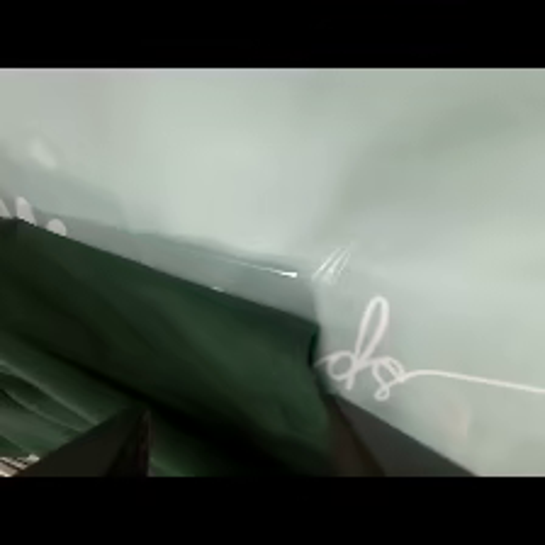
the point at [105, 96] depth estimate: 19.4 cm.
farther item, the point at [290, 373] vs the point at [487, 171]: The point at [290, 373].
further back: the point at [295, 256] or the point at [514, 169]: The point at [295, 256].
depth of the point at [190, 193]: 19.9 cm.
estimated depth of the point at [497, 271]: 15.3 cm.
